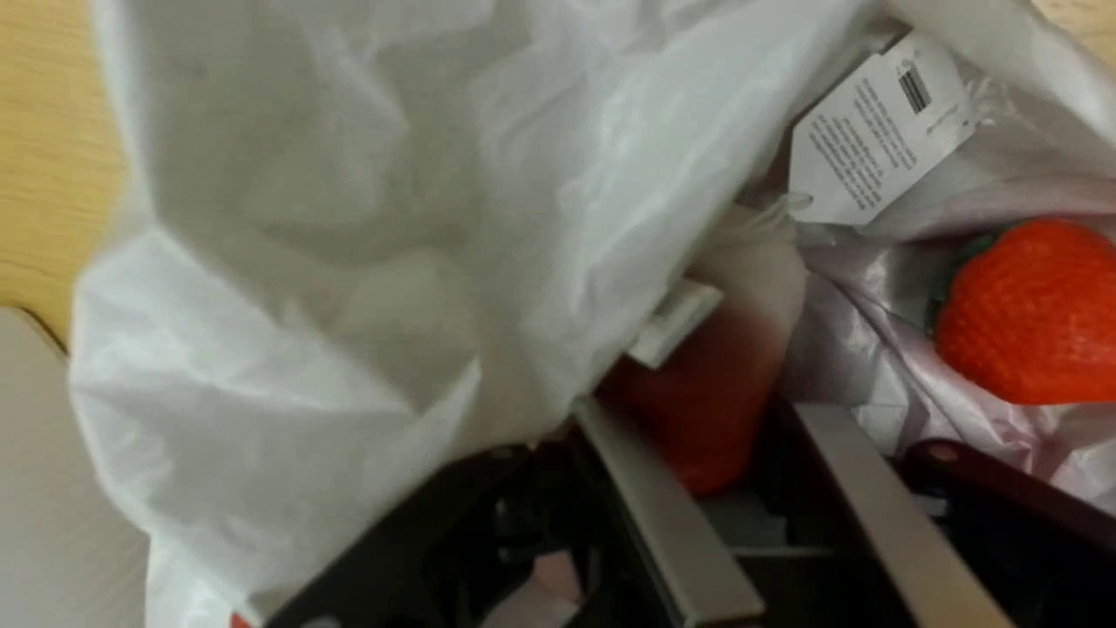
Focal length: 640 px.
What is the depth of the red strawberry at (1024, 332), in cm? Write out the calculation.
Actual size ≈ 4.1 cm
Edges: (1024, 222), (1024, 405)
Apparent size = 405 - 222 = 183 px
Distance = focal length · actual size / apparent size = 640 · 4.1 / 183 = 14.3 cm
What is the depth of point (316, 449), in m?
0.110
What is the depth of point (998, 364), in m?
0.144
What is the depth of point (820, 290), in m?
0.171
